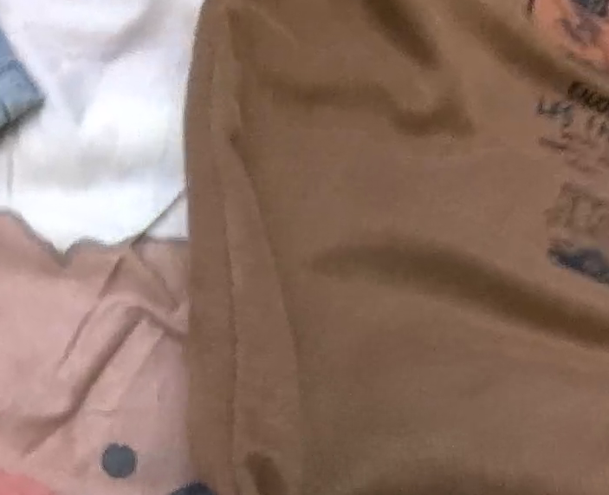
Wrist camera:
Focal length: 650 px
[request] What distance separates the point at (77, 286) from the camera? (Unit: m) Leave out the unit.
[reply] 0.186
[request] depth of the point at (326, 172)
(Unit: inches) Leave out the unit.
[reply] 8.3
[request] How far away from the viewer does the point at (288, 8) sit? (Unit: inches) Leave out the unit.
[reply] 9.0
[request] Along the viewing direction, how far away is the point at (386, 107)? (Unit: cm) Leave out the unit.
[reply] 23.1
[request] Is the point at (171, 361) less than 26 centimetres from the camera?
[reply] yes
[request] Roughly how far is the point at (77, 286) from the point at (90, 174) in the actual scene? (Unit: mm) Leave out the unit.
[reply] 38
